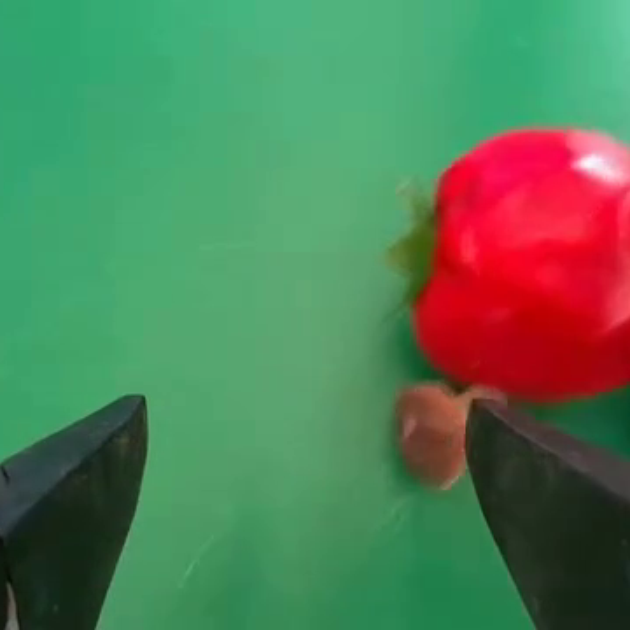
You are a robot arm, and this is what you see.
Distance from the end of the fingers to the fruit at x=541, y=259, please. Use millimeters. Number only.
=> 61
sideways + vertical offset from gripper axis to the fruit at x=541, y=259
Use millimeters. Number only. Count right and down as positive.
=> (50, -26)
